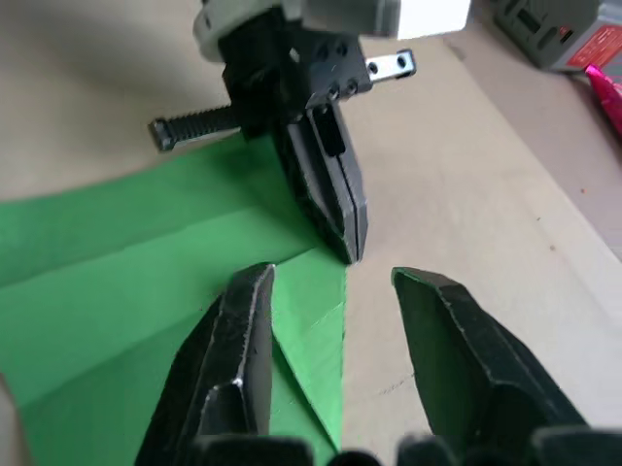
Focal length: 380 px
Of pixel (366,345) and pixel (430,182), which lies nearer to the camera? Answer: pixel (366,345)
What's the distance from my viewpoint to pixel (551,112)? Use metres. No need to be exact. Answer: 0.34 m
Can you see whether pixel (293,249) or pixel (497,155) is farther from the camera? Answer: pixel (497,155)
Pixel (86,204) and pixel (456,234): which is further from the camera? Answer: pixel (456,234)
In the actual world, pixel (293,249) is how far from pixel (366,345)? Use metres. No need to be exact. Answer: 0.05 m
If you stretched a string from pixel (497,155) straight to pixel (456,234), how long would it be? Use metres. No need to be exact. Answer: 0.10 m
